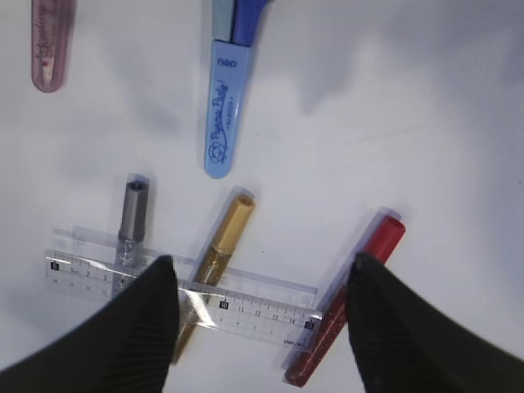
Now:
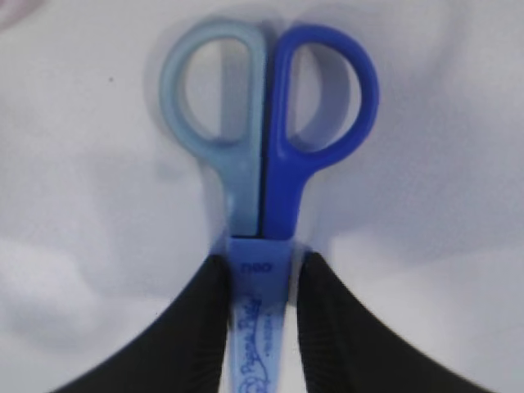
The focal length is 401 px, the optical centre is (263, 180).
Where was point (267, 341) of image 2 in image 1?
[228, 117]
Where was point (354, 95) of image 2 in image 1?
out of view
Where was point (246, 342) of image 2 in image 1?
[216, 116]
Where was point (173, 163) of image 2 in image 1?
out of view
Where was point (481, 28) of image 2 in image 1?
out of view
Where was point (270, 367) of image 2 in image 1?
[229, 137]
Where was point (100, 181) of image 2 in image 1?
out of view
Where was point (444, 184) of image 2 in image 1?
[346, 21]
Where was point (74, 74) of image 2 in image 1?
out of view
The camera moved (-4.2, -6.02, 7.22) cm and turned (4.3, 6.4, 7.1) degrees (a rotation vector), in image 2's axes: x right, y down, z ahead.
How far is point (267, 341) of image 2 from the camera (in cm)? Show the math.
Match in image 1: (228, 117)
Lens distortion: small
With the camera's turn undone = (228, 117) rotated by (-4.3, -6.4, -7.1) degrees = (177, 154)
Disparity in y = 154 - 341 = -187 px
Pixels from centre = 154 - 180 = -26 px
Depth = (focal length * move down - pixels from centre * move ahead) / disparity = (401 * (-6.02) - (-26) * 7.22) / (-187) = (-2414.02 - (-187.72)) / (-187) = -2226.3 / (-187) = 11.9 cm
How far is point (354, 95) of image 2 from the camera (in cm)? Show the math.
Match in image 1: out of view, so can't triangulate
Depth by eye ≈ 10.4 cm
